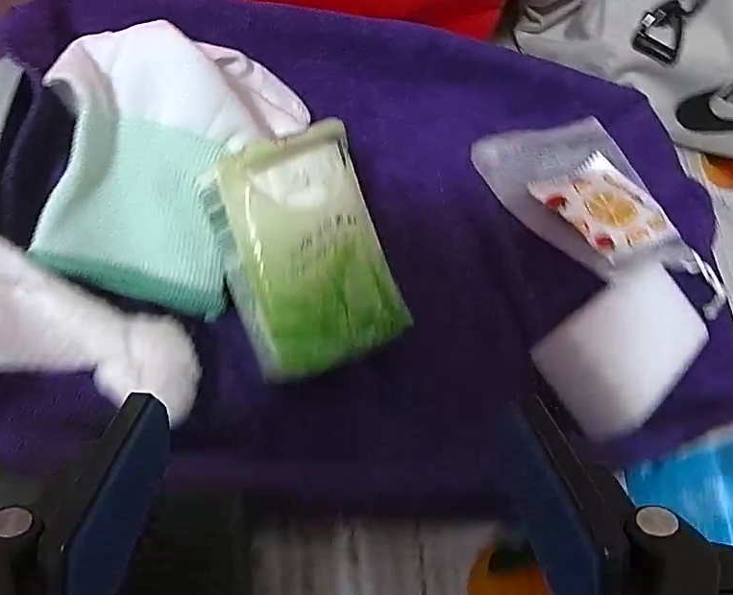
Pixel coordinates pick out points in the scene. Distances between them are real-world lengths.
<question>I'm wondering how far pixel [191, 262] is from pixel [148, 412].</question>
<answer>roughly 9.1 centimetres</answer>
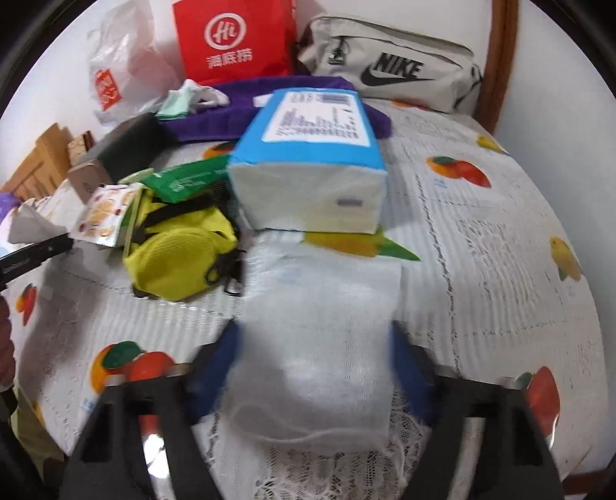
<question>I'm wondering how far pixel [240, 337] is from pixel [238, 322].</question>
<answer>roughly 0.9 centimetres</answer>
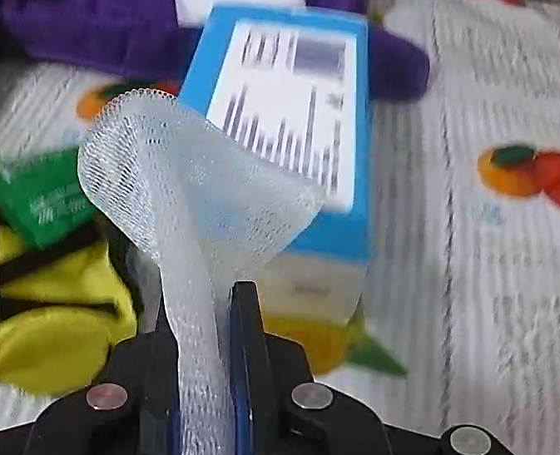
<question>I'm wondering how far pixel [41, 186] is from pixel [431, 21].</question>
<answer>roughly 32.1 centimetres</answer>
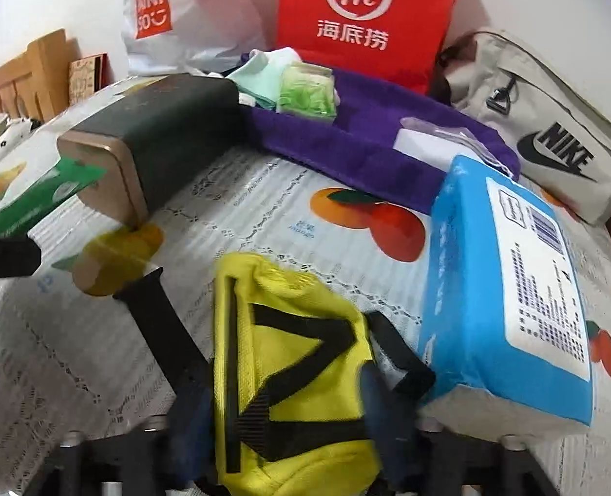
<question>I'm wondering how far pixel [480, 114] is from pixel [278, 210].</question>
<answer>roughly 31.7 centimetres</answer>
